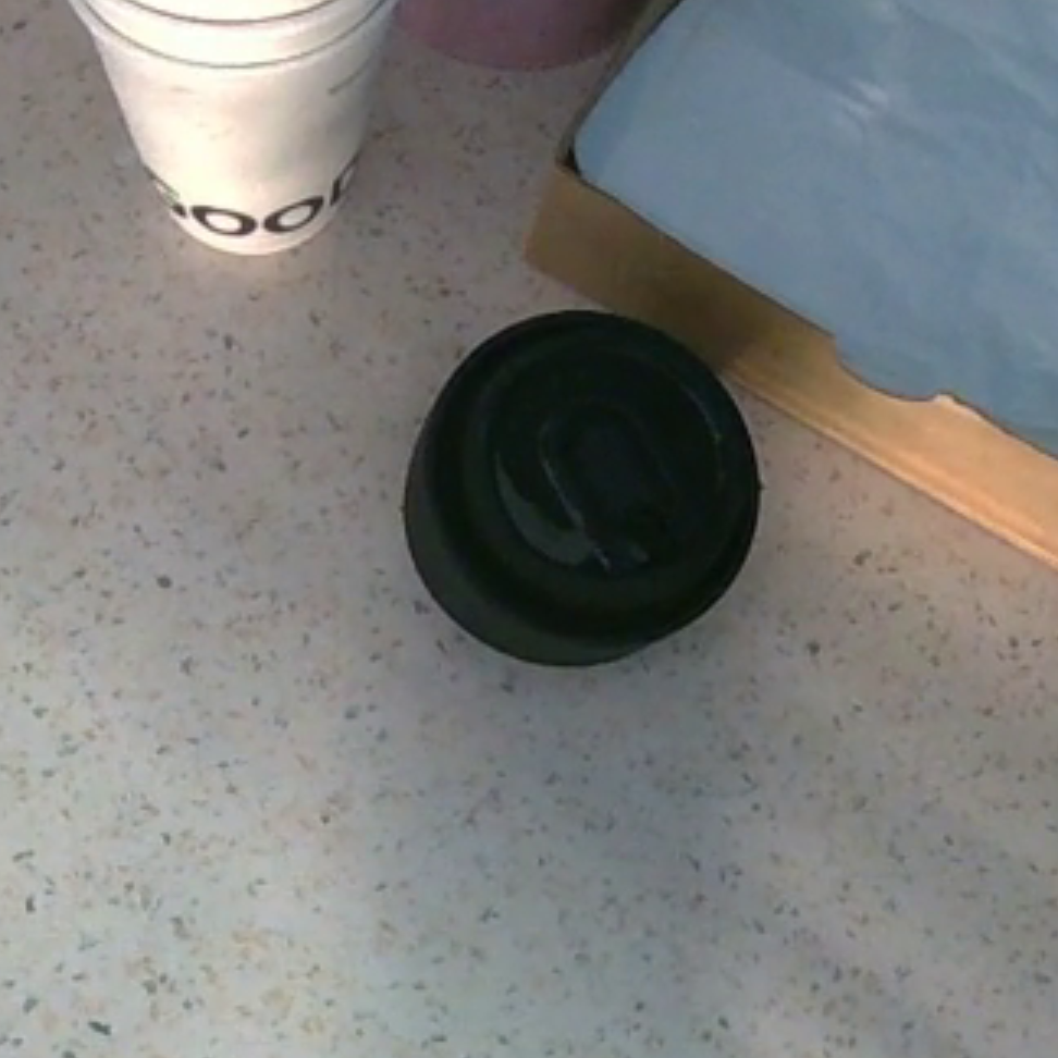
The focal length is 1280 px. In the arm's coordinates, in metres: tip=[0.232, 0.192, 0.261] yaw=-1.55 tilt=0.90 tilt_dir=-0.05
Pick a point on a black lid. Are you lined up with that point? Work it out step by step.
Black lid: at (582, 481)
Spot straight below the gripper: (353, 940)
Gap right in the image ≈ 0.054 m
Gap up in the image ≈ 0.103 m
Image right, in the arm's axes = (cos(yaw), sin(yaw)) = (cos(-1.55), sin(-1.55)) = (0.021, -1.000)
Image up, in the arm's axes = (-sin(yaw), cos(yaw)) = (1.000, 0.021)
Move = gap right × image right + gap up × image up = 0.054 × (0.021, -1.000) + 0.103 × (1.000, 0.021) = (0.104, -0.052) m
New position = tip + move = (0.232, 0.192) + (0.104, -0.052) = (0.336, 0.140) m
Distance to move = √(0.104² + (-0.052)²) = 0.116 m
Lined up (within 0.02 m)? 0.116 ≥ 0.02, so no
